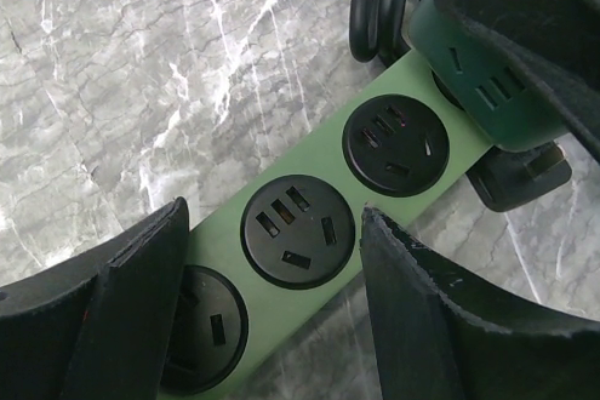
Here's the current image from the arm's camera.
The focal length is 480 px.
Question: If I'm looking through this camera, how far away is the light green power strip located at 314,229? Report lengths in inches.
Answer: 5.9

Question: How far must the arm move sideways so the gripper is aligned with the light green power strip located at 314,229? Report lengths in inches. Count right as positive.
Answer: 0.5

